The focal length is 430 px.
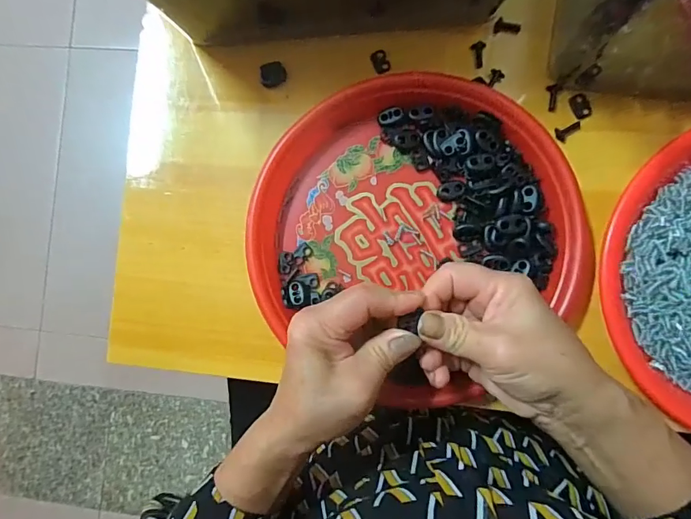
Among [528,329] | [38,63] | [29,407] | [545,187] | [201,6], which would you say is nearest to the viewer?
[528,329]

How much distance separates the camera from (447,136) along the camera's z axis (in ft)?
1.098

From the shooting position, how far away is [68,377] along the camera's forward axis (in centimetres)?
93.5

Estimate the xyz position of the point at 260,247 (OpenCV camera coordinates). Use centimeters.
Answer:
(-6.5, -0.9, 32.7)

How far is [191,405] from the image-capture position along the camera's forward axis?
862 millimetres

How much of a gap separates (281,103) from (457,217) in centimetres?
17.1

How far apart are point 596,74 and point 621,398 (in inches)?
9.39

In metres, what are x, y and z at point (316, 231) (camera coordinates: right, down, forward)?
(-0.024, -0.022, 0.347)

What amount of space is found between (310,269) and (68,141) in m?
0.877

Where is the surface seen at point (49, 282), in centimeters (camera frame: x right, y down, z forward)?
(-64.9, 4.9, 90.7)

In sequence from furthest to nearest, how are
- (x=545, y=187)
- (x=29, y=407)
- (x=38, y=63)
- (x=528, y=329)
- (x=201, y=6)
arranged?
(x=38, y=63) > (x=29, y=407) > (x=545, y=187) > (x=201, y=6) > (x=528, y=329)

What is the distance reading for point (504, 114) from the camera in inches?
12.92

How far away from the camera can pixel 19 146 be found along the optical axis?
1.200 m

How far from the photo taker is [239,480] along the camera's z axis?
0.852 ft

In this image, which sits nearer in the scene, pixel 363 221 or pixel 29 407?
pixel 363 221

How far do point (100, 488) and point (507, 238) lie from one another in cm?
95.7

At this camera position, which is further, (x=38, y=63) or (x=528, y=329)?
(x=38, y=63)

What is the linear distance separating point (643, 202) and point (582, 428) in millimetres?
172

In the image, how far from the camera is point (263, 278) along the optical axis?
32.5 centimetres

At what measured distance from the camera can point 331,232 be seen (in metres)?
0.346

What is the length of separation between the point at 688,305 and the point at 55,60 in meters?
1.556

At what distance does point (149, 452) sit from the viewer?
85.4cm

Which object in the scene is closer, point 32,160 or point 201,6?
point 201,6
